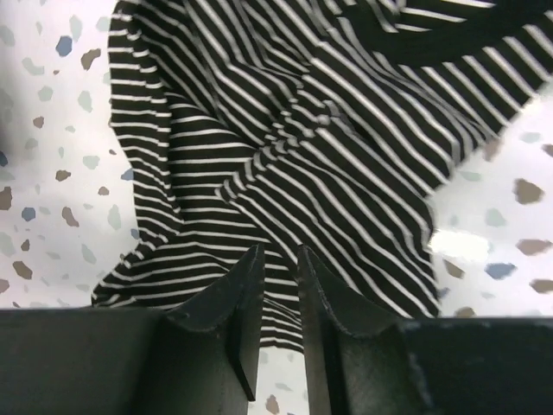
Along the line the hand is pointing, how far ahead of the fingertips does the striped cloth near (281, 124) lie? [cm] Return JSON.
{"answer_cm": 9.3}

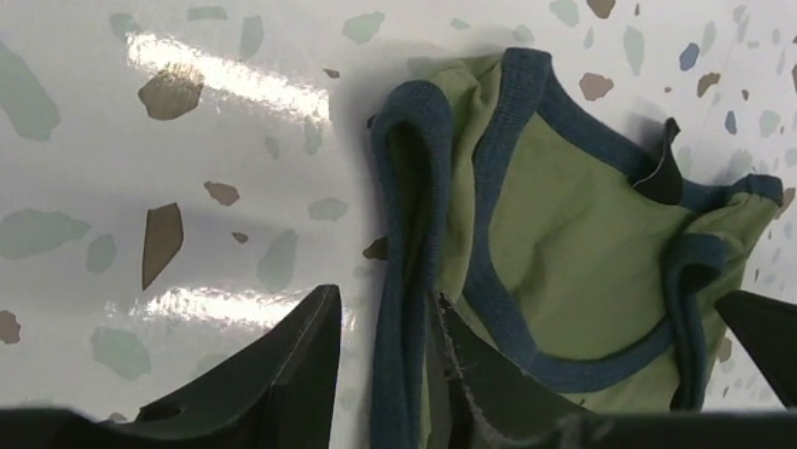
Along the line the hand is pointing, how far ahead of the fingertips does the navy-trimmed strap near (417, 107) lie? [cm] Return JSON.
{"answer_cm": 5.1}

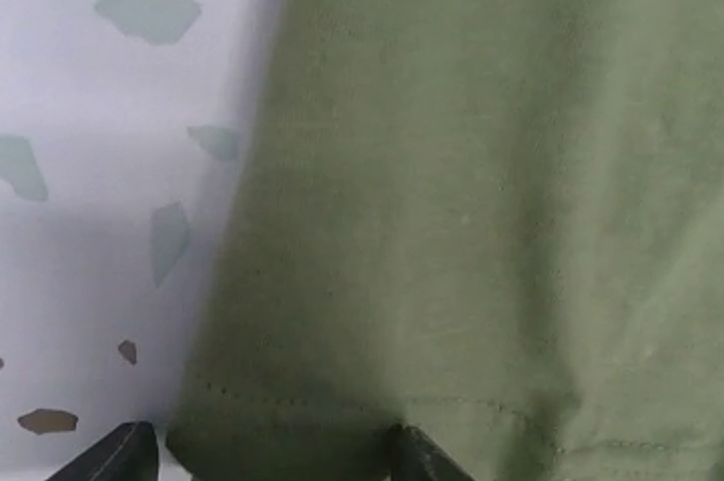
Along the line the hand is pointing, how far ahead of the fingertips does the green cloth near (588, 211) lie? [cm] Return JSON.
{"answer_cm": 1.9}

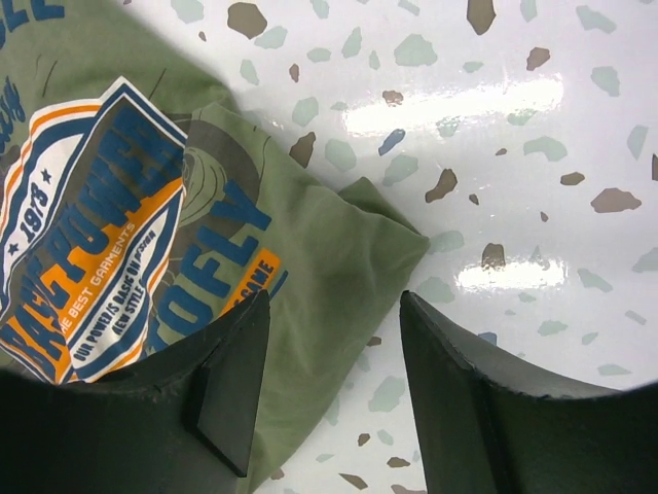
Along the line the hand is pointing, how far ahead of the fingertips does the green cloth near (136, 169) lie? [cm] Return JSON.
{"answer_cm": 7.8}

